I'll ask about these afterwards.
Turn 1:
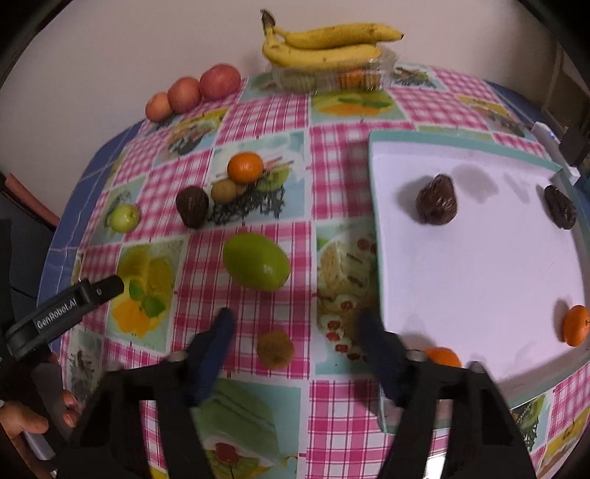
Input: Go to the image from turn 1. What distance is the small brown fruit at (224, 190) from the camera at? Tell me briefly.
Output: Roughly 19.4 cm.
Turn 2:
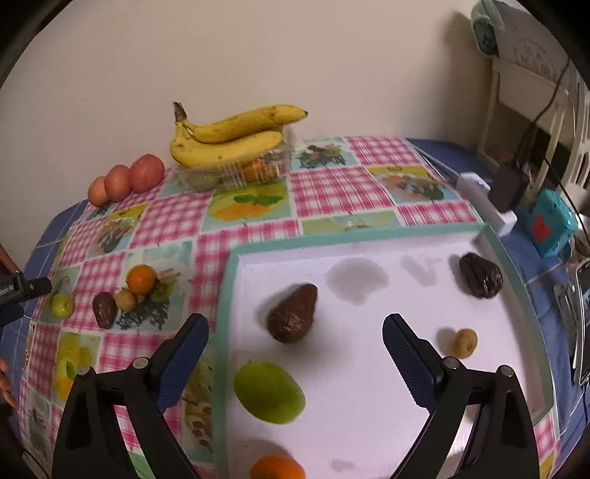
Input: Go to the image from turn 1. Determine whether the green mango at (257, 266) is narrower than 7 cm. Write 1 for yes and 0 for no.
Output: 1
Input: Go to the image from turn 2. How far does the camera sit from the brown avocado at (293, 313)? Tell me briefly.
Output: That's 15.5 cm.
